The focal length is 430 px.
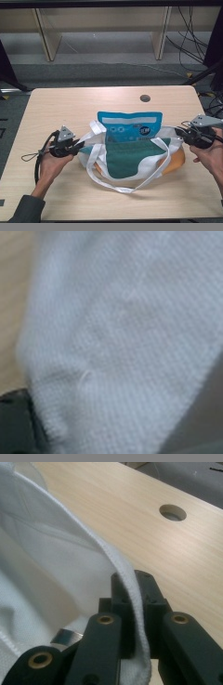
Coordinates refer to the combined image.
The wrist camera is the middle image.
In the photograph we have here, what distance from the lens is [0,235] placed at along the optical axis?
0.847 ft

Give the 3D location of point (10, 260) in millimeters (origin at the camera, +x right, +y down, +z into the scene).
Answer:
(-57, -47, 246)

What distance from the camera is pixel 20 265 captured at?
24.3cm

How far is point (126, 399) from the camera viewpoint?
0.083 m

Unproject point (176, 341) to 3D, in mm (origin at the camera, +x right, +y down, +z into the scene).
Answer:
(11, 0, 84)

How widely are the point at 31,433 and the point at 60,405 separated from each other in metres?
0.010

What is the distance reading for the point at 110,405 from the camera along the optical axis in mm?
83

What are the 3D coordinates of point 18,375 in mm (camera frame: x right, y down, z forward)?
(-42, 15, 194)

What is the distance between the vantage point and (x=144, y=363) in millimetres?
85

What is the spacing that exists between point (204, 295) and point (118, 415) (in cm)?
2.6

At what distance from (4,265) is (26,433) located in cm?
17.5

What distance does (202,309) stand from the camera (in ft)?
0.276

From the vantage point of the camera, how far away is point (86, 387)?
3.48 inches

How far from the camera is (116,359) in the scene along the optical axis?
0.291ft

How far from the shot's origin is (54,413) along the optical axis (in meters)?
0.091
